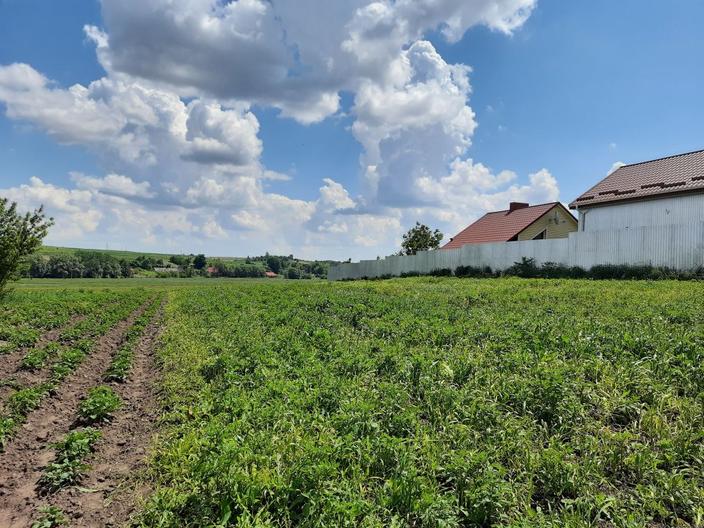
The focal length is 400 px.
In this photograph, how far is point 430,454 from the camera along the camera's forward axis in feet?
11.8

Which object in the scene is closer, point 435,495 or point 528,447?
point 435,495

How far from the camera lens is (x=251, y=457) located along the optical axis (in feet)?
11.4

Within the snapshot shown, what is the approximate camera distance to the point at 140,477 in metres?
3.85

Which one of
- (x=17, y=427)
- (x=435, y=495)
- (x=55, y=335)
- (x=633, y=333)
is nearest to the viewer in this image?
(x=435, y=495)

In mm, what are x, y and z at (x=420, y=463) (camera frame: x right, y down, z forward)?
(610, 1777, 3531)

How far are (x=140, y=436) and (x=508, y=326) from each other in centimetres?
621

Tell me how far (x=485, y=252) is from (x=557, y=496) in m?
22.3

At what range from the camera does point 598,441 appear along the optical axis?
3.79 meters

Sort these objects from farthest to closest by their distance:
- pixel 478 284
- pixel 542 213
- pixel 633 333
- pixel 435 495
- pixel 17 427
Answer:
1. pixel 542 213
2. pixel 478 284
3. pixel 633 333
4. pixel 17 427
5. pixel 435 495

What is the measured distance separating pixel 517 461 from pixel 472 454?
47cm

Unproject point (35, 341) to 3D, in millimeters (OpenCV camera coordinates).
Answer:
(-8774, 2141, 10984)

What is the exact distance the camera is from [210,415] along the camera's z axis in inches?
178

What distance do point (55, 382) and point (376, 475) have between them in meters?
6.34

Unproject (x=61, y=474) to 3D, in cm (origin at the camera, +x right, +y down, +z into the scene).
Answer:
(-277, 200, 378)

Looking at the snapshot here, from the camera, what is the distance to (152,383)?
7.04 metres

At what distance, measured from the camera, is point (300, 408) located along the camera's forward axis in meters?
4.46

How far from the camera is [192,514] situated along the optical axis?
310cm

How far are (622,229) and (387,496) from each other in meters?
19.5

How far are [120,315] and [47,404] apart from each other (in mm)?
11787

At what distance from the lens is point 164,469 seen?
3932 mm

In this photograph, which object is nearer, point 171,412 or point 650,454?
point 650,454

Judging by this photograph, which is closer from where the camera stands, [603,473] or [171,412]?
[603,473]
